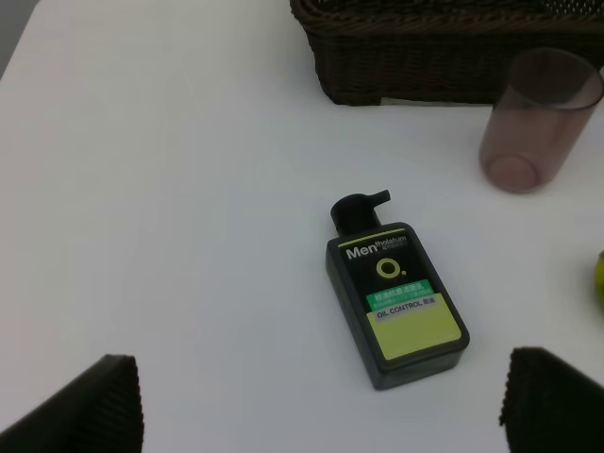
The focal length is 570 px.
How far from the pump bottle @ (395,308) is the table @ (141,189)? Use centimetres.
24.2 centimetres

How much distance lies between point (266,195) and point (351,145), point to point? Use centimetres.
9.6 centimetres

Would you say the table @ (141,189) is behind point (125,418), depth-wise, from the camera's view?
yep

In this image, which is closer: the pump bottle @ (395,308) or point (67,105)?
the pump bottle @ (395,308)

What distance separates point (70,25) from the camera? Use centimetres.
62.3 centimetres

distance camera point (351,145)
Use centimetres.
51.8 centimetres

